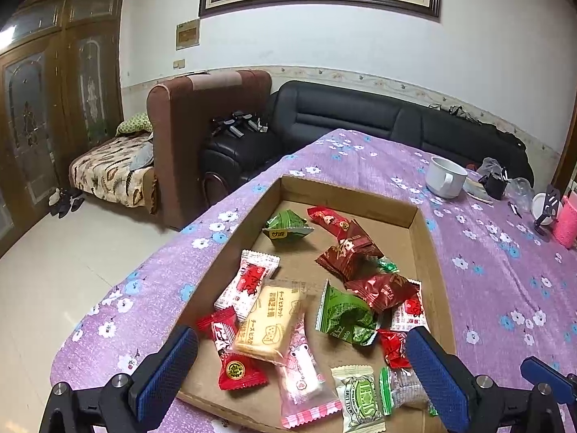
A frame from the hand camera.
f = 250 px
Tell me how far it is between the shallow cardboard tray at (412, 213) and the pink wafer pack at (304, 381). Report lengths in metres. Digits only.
0.27
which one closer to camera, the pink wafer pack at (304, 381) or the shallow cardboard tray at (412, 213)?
pink wafer pack
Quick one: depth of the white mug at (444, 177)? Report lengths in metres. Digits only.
0.41
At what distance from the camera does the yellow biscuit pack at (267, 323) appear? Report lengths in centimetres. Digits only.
18
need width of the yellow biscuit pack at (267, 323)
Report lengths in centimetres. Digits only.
4
